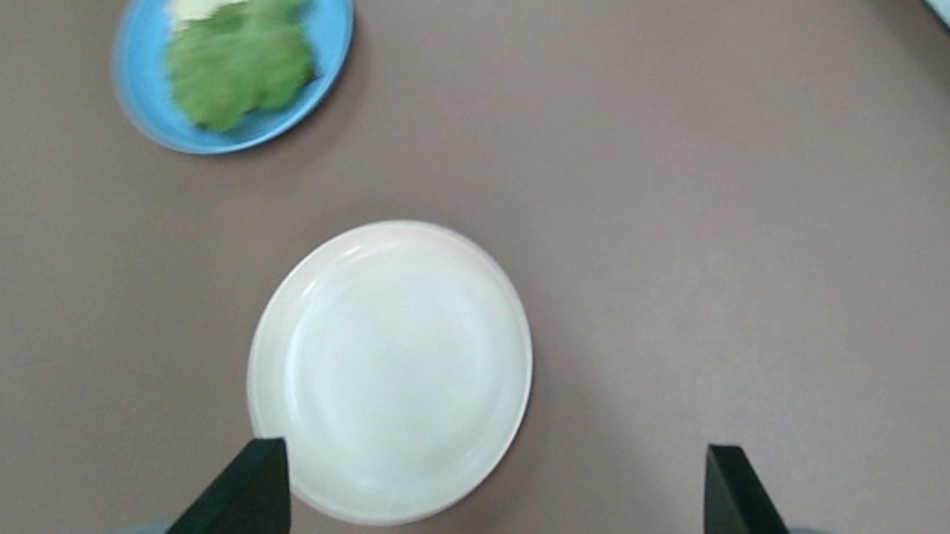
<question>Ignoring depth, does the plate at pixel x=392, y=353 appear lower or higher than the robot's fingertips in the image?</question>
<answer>higher</answer>
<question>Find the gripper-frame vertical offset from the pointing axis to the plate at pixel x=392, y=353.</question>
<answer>8.5 centimetres down</answer>
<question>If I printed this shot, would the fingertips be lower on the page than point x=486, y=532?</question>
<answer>no</answer>
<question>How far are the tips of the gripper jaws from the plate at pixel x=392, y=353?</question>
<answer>35.1 centimetres</answer>
